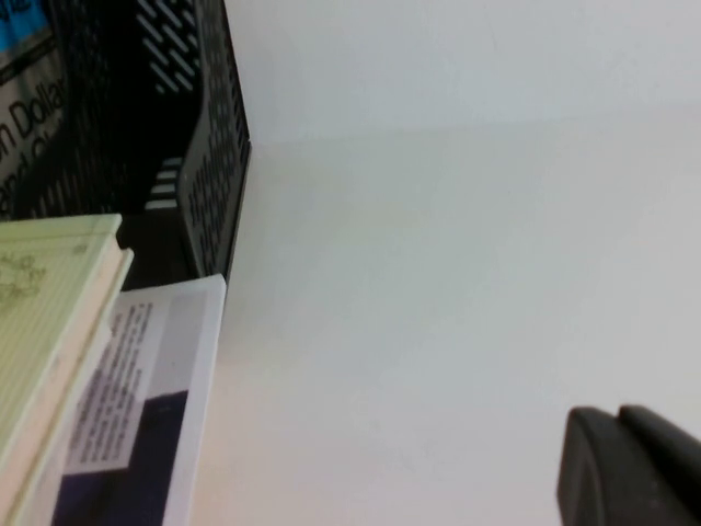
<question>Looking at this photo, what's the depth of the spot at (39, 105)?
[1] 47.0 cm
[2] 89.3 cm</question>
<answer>[1] 47.0 cm</answer>
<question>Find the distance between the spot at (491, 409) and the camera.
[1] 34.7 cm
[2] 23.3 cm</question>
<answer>[1] 34.7 cm</answer>
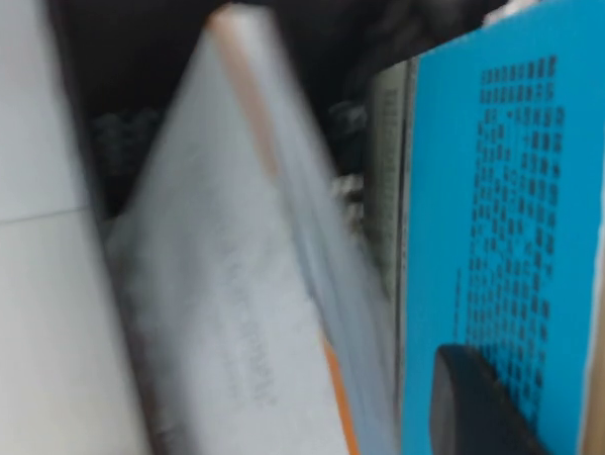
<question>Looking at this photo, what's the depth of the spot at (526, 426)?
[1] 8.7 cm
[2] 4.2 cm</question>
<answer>[1] 8.7 cm</answer>
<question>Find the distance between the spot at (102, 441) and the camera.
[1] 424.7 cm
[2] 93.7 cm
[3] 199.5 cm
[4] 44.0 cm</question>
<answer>[4] 44.0 cm</answer>
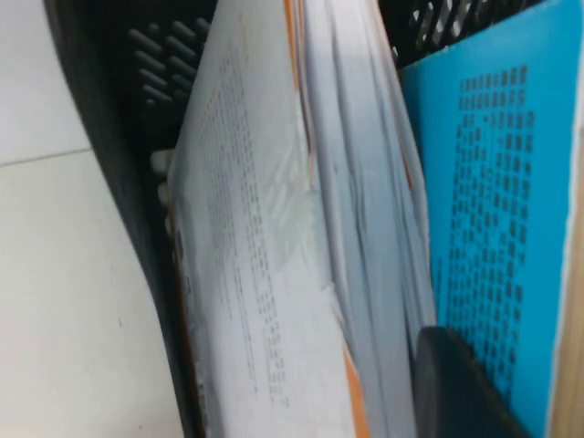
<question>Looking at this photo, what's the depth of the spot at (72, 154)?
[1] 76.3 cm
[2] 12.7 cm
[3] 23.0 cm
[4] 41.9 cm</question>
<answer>[4] 41.9 cm</answer>
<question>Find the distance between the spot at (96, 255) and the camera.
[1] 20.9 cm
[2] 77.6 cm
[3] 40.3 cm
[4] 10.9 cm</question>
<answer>[3] 40.3 cm</answer>
